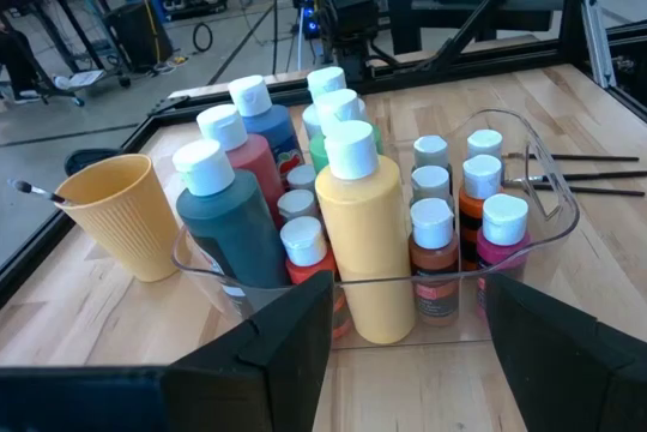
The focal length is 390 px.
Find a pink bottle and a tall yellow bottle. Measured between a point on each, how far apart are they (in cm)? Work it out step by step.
Pink bottle: pixel (221, 124), depth ≈ 24.8 cm
Tall yellow bottle: pixel (360, 192), depth ≈ 20.6 cm
Difference in the image plane ≈ 10.2 cm
Depth difference = 24.8 - 20.6 = 4.2 cm
Straight-line distance = √(difference in the image plane² + depth difference²) = √(10.2² + 4.2²) = 11.0 cm
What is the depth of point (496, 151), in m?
0.281
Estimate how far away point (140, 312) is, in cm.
35.5
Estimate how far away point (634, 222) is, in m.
0.351
